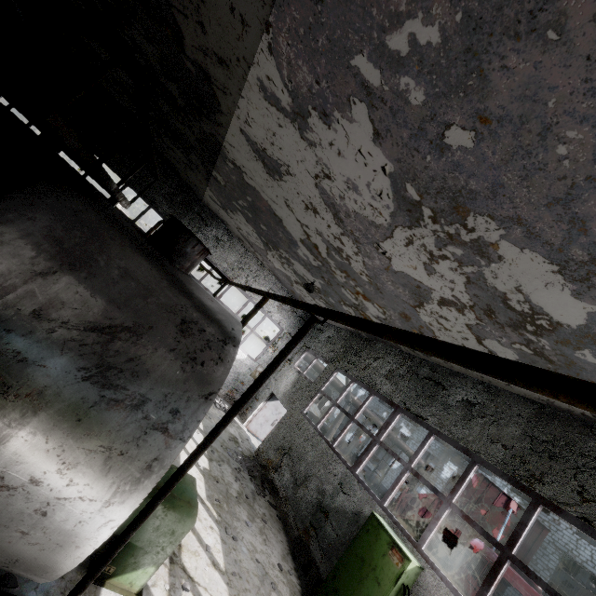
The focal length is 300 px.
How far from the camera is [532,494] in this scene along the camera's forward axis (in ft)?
19.3

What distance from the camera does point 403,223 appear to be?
5.27 m

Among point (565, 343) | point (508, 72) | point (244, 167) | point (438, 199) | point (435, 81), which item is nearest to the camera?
point (508, 72)

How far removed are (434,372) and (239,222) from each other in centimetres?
957

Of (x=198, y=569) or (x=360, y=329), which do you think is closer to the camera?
(x=360, y=329)

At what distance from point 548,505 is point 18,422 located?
819cm

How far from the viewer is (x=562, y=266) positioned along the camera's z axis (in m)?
3.76

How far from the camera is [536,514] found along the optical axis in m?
5.69

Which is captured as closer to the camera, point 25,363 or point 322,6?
point 25,363

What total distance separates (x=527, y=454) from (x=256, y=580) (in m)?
6.31

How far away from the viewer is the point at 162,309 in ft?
10.3

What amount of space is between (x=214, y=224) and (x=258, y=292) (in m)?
10.2

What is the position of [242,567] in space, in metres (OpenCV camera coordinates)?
(-1.16, 5.65, 6.25)

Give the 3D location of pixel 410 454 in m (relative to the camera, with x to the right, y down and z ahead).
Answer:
(8.78, 12.28, 23.33)

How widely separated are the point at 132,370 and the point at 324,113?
4371 millimetres

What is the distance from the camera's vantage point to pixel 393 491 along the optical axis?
776 centimetres

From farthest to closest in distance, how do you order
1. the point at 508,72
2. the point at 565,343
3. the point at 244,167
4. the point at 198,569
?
1. the point at 244,167
2. the point at 198,569
3. the point at 565,343
4. the point at 508,72

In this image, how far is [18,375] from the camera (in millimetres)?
2275

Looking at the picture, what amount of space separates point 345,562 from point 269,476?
4.92 metres

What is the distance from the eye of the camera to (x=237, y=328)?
161 inches

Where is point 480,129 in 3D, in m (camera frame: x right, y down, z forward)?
(1.95, -1.79, 3.17)

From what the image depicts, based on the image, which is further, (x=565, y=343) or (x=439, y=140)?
(x=565, y=343)

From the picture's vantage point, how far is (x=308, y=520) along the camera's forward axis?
880 centimetres
